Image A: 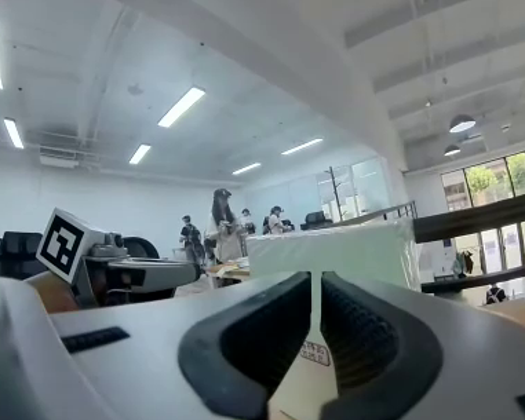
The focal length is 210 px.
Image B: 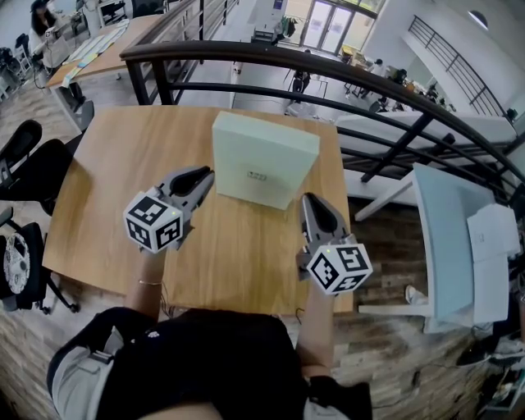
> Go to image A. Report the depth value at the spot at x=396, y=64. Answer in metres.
2.87
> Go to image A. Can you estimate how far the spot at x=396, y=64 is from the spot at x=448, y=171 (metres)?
4.13
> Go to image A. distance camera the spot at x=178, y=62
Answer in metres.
2.84
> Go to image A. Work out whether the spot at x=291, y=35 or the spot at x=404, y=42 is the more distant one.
spot at x=404, y=42
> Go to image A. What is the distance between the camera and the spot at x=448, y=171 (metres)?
4.72
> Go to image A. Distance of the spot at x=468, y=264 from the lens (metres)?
5.26
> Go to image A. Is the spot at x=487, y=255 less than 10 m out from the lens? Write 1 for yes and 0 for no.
1
